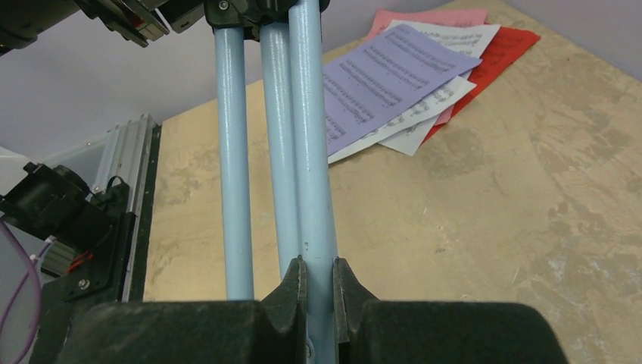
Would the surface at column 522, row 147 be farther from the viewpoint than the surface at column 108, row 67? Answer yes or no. no
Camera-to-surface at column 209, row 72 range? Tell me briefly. Maybe 25.9 inches.
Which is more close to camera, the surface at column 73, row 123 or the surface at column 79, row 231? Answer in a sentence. It looks like the surface at column 79, row 231 is nearer.
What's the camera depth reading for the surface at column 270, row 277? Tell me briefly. Depth: 15.5 inches.
